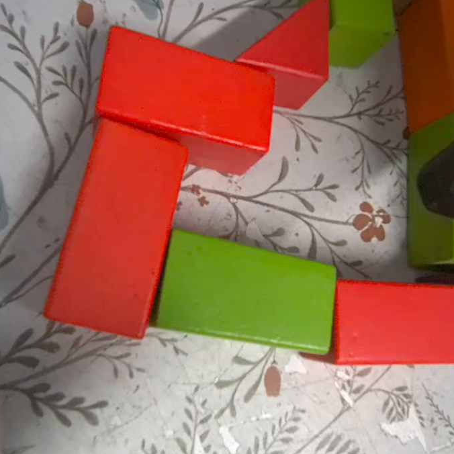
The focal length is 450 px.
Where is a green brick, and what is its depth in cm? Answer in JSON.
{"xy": [239, 292], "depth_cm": 14.6}
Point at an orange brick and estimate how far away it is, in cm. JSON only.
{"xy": [444, 29], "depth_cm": 20.1}
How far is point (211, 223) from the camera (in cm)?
17.9
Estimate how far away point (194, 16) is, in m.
0.190
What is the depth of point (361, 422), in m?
0.187
